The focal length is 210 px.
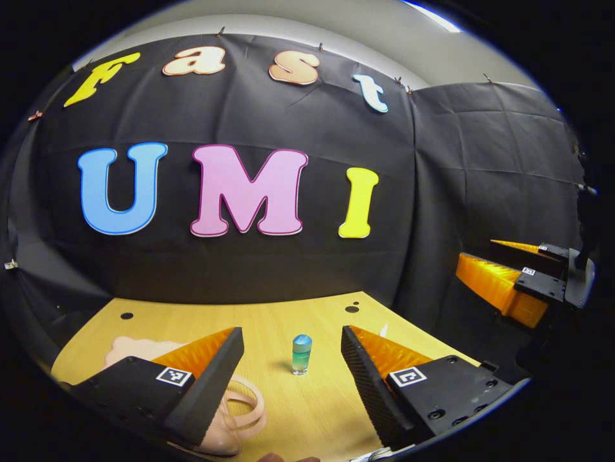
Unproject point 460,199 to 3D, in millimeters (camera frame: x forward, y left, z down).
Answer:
(751, -721, -171)

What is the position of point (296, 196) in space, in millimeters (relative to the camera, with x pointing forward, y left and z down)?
(663, 34, -130)

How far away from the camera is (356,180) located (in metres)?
0.748

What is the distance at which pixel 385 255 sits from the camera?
884mm

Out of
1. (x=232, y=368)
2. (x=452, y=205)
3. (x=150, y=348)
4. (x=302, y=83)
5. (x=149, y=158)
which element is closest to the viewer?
(x=232, y=368)

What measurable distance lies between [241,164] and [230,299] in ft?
1.725

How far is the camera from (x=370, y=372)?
74 millimetres

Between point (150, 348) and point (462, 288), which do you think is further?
point (462, 288)

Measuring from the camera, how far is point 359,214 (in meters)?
0.779

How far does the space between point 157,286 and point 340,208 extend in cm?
73.9

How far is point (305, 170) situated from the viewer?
2.199 ft

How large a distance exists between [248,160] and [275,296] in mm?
549

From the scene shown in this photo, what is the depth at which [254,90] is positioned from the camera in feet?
1.762

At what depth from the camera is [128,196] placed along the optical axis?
44.2cm

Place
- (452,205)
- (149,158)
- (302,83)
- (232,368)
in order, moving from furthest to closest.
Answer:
1. (452,205)
2. (302,83)
3. (149,158)
4. (232,368)

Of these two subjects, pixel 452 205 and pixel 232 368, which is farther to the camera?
pixel 452 205

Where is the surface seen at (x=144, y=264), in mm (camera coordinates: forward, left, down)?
(516, 541, 123)

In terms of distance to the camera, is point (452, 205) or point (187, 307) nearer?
point (187, 307)

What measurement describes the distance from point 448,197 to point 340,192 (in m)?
0.562

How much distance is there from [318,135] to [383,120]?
38.2cm

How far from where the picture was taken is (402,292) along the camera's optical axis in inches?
38.04

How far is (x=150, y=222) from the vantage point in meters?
0.495

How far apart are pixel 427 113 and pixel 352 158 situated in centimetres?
66.9
